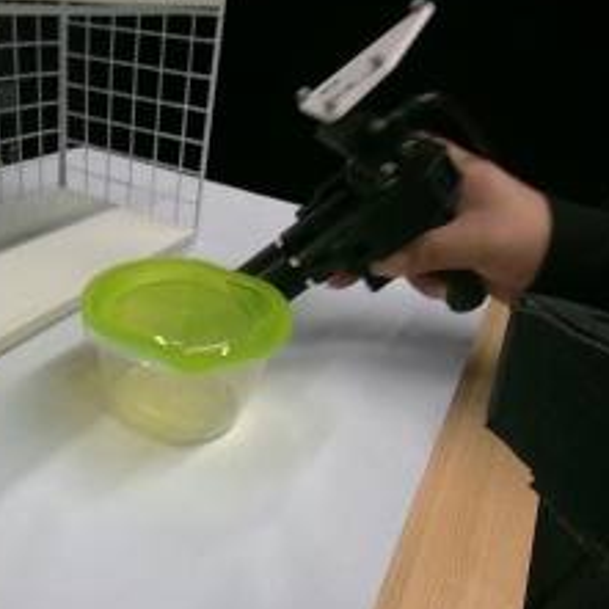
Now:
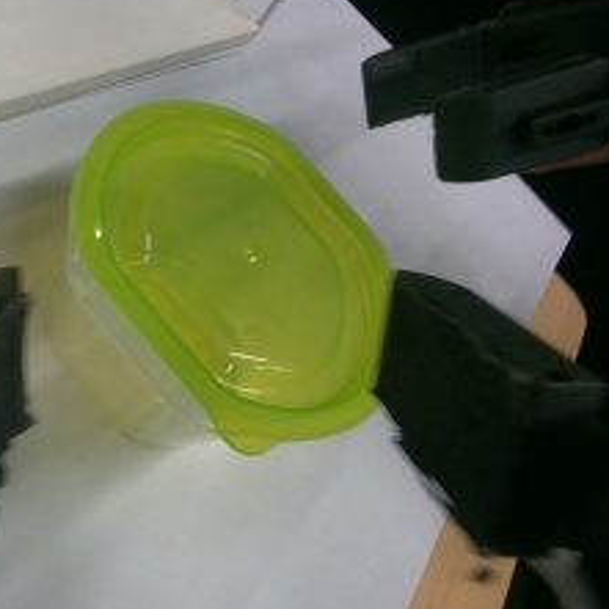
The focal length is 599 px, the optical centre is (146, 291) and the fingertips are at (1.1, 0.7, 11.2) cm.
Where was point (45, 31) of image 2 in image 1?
[61, 275]
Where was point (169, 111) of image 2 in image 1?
[121, 262]
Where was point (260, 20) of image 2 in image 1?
[194, 225]
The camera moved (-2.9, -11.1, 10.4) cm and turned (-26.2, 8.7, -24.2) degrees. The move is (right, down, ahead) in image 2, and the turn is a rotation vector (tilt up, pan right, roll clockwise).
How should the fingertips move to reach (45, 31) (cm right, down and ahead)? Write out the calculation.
Match in image 1: (61, 275)
Lens distortion: small
Corrected for the turn = (61, 275) rotated by (26.2, -8.7, 24.2) degrees = (29, -86)
Parallax in y = -86 − 31 = -117 px
Pixels from centre = -86 − 291 = -377 px
Depth = (focal length × move down − pixels from centre × move ahead) ÷ parallax = (599 × (-11.1) − (-377) × 10.4) ÷ (-117) = (-6648.9 − (-3920.8)) ÷ (-117) = -2728.1 ÷ (-117) = 23.3 cm
Right of the camera = (x − centre x) × depth ÷ focal length = (45 − 146) × 23.3 ÷ 599 = -3.9 cm
Down from the camera = (y − centre y) × depth ÷ focal length = (31 − 291) × 23.3 ÷ 599 = -10.1 cm
From the fingertips = (right, down, depth) − fingertips = (-3.9, -10.1, 23.3) − (1.1, 0.7, 11.2) = (-5.0, -10.8, 12.1) cm
Would the fingertips close on that exact spot? no
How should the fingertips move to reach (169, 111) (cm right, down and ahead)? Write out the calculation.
Match in image 1: (121, 262)
Lens distortion: small
Corrected for the turn = (121, 262) rotated by (26.2, -8.7, 24.2) degrees = (100, -66)
Parallax in y = -66 − 111 = -177 px
Pixels from centre = -66 − 291 = -357 px
Depth = (focal length × move down − pixels from centre × move ahead) ÷ parallax = (599 × (-11.1) − (-357) × 10.4) ÷ (-177) = (-6648.9 − (-3712.8)) ÷ (-177) = -2936.1 ÷ (-177) = 16.6 cm
Right of the camera = (x − centre x) × depth ÷ focal length = (169 − 146) × 16.6 ÷ 599 = 0.6 cm
Down from the camera = (y − centre y) × depth ÷ focal length = (111 − 291) × 16.6 ÷ 599 = -5.0 cm
From the fingertips = (right, down, depth) − fingertips = (0.6, -5.0, 16.6) − (1.1, 0.7, 11.2) = (-0.5, -5.7, 5.4) cm
Would the fingertips close on that exact spot? no
